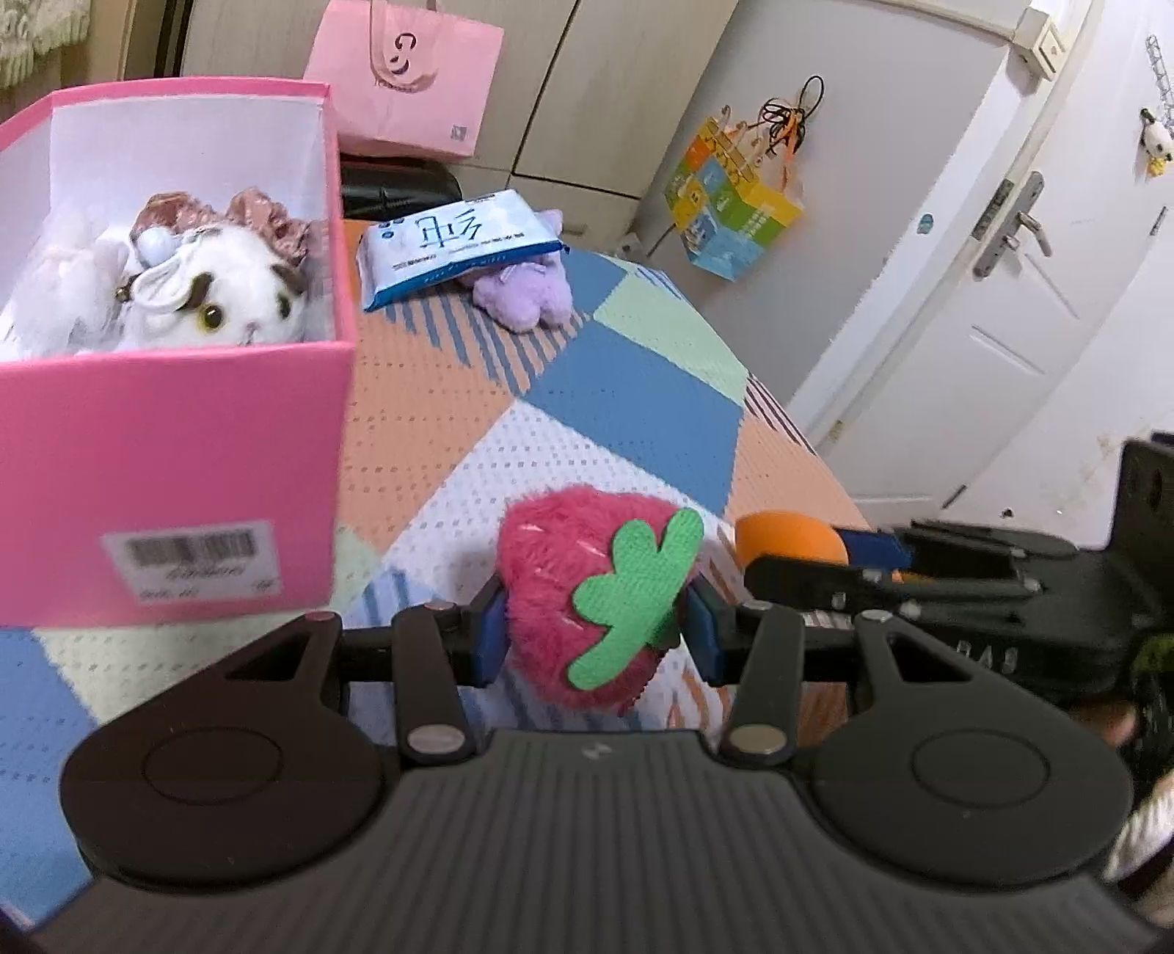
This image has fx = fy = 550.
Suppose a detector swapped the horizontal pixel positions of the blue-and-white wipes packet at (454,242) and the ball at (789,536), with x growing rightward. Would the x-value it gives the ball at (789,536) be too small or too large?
Too small
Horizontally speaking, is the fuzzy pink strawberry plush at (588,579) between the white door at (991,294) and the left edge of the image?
Yes
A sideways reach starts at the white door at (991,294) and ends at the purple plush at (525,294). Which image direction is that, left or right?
Left
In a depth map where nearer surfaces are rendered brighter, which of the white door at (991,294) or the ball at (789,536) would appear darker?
The white door
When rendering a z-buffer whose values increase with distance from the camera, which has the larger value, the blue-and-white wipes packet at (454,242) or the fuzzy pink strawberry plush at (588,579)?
The blue-and-white wipes packet
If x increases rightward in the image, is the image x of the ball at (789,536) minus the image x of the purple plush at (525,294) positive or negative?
Positive
